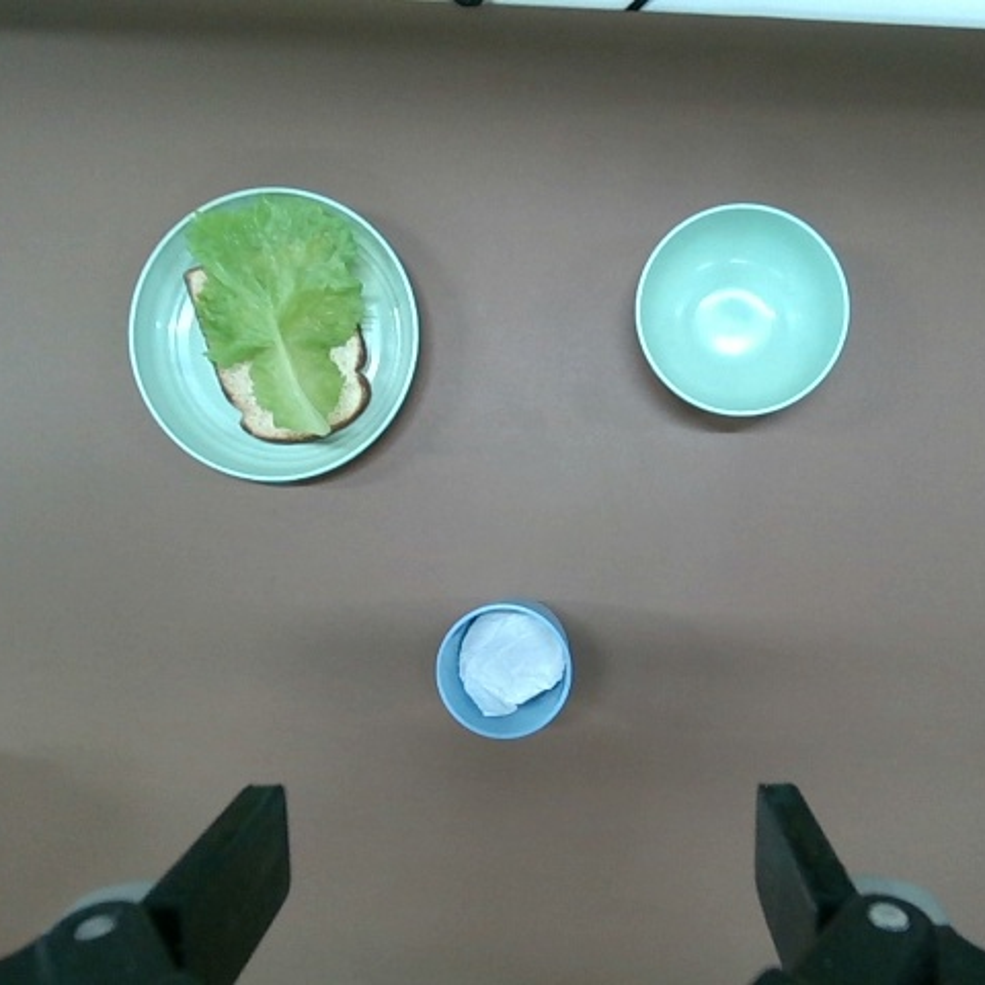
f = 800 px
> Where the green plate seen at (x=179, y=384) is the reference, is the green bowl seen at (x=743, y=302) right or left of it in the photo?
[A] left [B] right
[B] right
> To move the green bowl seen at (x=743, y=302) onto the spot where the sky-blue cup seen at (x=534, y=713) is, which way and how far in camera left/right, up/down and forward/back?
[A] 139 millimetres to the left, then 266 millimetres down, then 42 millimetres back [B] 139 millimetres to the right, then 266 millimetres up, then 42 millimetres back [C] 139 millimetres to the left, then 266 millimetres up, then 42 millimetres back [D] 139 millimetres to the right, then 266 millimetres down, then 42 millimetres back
[A] 139 millimetres to the left, then 266 millimetres down, then 42 millimetres back
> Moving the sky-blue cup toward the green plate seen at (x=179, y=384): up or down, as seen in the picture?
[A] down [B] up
[B] up
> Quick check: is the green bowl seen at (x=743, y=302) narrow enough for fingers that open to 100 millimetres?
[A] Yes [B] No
[B] No
